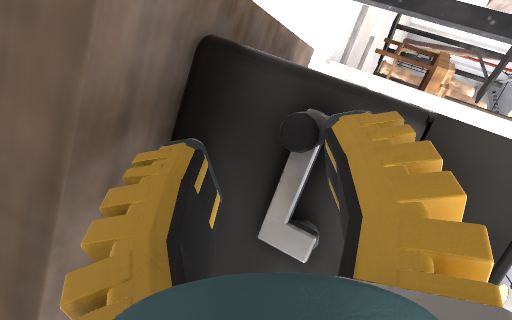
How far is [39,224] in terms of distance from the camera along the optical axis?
14.9 centimetres

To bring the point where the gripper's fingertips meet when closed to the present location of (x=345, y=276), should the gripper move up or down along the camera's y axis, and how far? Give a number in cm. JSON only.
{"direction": "down", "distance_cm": 1.6}

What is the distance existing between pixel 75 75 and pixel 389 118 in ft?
0.383

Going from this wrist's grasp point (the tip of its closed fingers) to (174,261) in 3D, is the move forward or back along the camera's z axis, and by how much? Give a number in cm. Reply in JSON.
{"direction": "back", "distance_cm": 4.2}

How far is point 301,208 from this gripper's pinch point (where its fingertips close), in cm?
5.8

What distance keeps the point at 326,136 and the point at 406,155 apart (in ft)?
0.094

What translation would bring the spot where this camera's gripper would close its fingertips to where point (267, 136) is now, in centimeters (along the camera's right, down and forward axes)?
(0.1, -1.9, 5.2)

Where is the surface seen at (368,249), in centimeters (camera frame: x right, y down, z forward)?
(2.3, 1.8, 6.6)

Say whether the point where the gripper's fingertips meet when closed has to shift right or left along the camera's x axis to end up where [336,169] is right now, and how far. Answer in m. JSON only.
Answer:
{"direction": "right", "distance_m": 0.020}

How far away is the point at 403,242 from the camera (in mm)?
64

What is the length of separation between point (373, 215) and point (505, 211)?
10.0 cm

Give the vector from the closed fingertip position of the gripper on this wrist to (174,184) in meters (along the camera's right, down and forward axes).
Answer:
(-0.030, 0.001, -0.019)

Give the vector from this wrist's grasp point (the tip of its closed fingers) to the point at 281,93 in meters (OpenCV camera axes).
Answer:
(0.008, -0.040, 0.046)

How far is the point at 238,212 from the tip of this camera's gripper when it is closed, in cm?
7.1

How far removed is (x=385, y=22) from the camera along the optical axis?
420.0 cm

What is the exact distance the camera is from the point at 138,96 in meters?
0.157

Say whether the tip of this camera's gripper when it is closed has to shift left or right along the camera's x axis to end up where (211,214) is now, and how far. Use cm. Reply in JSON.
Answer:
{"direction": "left", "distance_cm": 2.1}

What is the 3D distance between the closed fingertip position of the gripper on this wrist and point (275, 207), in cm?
4.6

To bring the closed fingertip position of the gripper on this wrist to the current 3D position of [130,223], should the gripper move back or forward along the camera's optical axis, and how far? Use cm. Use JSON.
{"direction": "back", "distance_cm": 3.2}

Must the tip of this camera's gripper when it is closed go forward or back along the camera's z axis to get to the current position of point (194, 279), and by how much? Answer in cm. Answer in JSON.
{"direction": "back", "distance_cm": 3.4}
